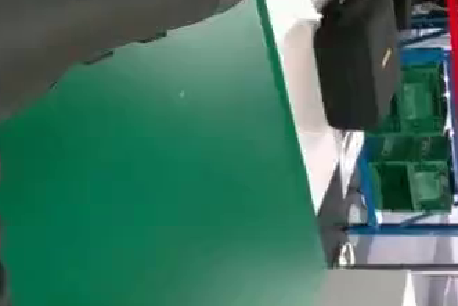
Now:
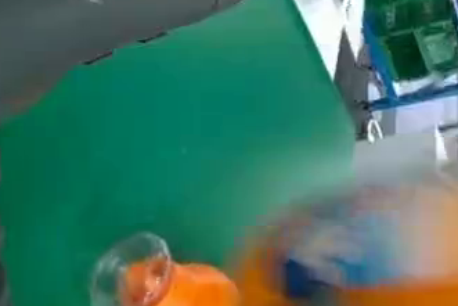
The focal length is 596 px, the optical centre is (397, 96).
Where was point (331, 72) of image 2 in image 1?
[316, 201]
